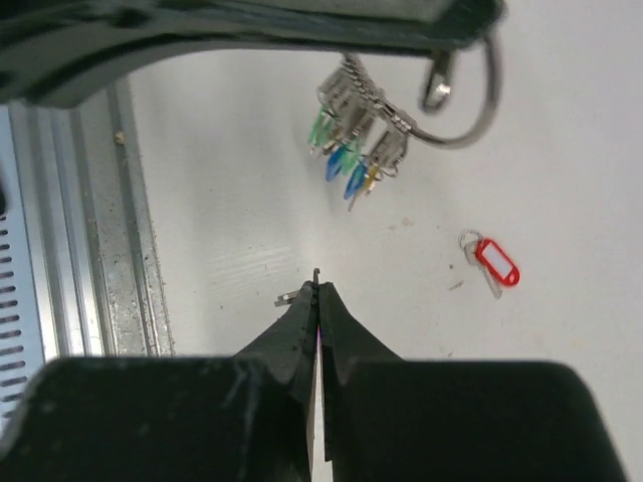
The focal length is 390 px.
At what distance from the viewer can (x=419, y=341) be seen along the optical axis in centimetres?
31.9

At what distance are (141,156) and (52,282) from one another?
11.6 centimetres

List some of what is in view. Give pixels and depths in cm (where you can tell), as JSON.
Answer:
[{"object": "metal rail", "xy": [60, 251], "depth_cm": 29.4}, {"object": "keyring", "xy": [488, 107]}, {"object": "red-tagged key", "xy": [494, 263], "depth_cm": 33.3}]

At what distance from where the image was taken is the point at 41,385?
1.30 inches

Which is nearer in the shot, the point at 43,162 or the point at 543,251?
the point at 43,162

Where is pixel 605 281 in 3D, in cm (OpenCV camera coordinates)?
(25.4, 3.4, 34.8)

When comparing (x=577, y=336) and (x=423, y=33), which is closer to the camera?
(x=423, y=33)

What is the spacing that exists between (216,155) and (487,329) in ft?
0.88

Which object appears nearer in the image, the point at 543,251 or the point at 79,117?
the point at 79,117

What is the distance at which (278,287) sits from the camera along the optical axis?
1.013 feet

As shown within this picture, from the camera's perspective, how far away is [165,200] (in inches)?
12.03

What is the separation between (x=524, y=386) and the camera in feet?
0.11

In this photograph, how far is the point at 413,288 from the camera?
32.4cm

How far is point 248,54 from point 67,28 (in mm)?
281

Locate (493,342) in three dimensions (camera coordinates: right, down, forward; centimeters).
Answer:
(14.4, 8.3, 32.7)

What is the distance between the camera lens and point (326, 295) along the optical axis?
0.410 feet

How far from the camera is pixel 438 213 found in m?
0.34

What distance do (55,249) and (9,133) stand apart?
9.8cm
